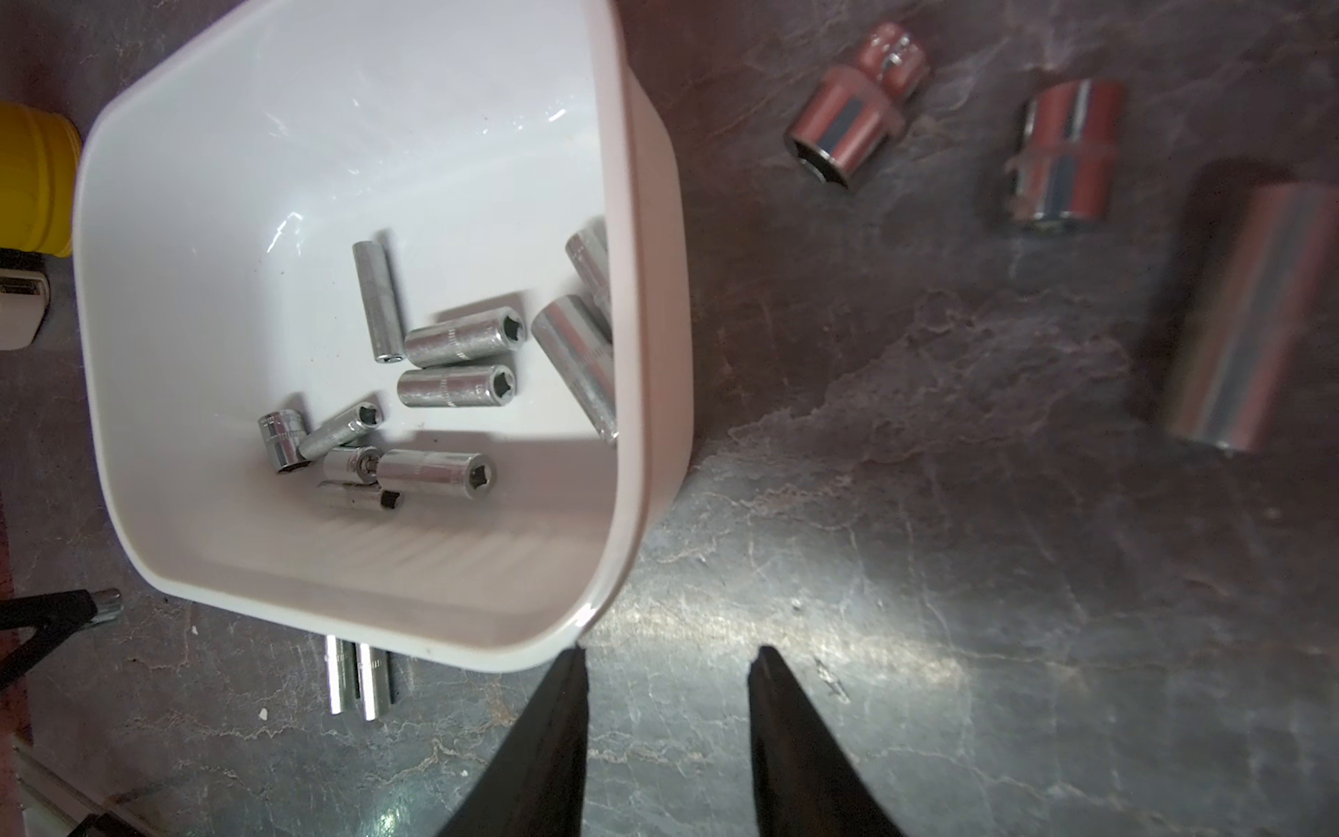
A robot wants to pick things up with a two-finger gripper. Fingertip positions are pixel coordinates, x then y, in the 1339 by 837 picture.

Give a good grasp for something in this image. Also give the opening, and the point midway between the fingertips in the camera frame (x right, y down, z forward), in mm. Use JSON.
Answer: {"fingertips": [[948, 180], [1165, 164]], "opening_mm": 41, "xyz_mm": [91, -52, 110]}

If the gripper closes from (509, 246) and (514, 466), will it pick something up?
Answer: Yes

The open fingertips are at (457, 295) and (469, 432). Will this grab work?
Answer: Yes

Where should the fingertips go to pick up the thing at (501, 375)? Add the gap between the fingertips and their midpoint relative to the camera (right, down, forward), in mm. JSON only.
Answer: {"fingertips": [[464, 302], [467, 422]], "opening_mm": 45, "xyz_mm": [-78, -19, 189]}

